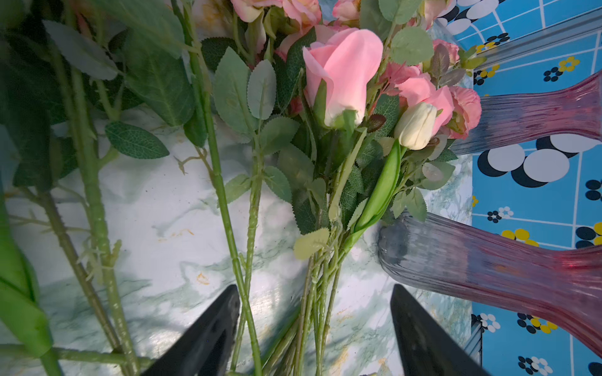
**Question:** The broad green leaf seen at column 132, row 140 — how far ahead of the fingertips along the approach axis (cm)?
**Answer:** 6.5 centimeters in the pointing direction.

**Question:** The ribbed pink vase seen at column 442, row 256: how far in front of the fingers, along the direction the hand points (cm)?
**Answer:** 14.2 centimeters or so.

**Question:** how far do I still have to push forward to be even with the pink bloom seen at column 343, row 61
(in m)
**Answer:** 0.099 meters or so.

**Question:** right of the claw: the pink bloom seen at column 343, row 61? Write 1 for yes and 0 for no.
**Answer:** 1

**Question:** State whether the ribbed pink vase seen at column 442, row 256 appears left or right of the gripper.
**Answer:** Looks like right.

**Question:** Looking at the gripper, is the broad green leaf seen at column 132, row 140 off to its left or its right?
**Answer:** For the broad green leaf seen at column 132, row 140, it's left.

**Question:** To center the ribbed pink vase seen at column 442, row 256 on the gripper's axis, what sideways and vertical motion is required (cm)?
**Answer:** The sideways and vertical offset from the gripper's axis to the ribbed pink vase seen at column 442, row 256 is 17.3 centimeters right and 12.6 centimeters down.

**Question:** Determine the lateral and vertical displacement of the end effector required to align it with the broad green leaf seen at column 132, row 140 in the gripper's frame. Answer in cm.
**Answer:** To line the gripper up with the broad green leaf seen at column 132, row 140 in its own frame, it should move 11.2 centimeters left and 4.8 centimeters up.

